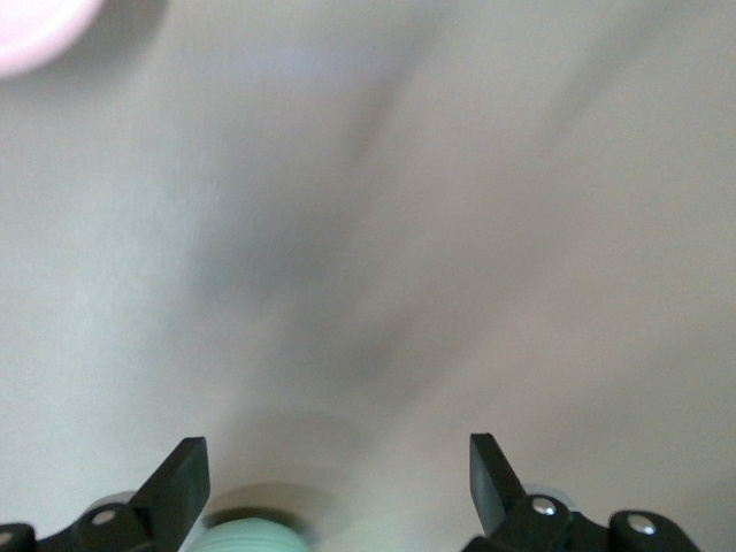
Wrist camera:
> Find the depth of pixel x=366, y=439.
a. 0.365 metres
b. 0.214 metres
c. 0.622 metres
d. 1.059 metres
a
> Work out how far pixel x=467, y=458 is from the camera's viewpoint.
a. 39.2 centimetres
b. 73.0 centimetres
a
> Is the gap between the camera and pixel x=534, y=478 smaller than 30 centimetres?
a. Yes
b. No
b
